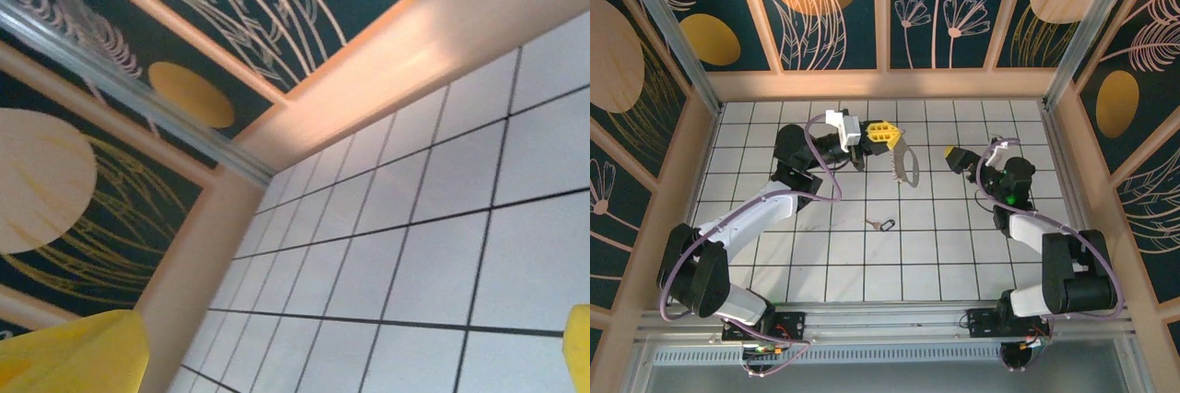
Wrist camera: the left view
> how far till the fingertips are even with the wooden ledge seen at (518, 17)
0.410 meters
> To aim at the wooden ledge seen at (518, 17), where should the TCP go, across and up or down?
Right by 0.181 meters / up by 0.019 meters
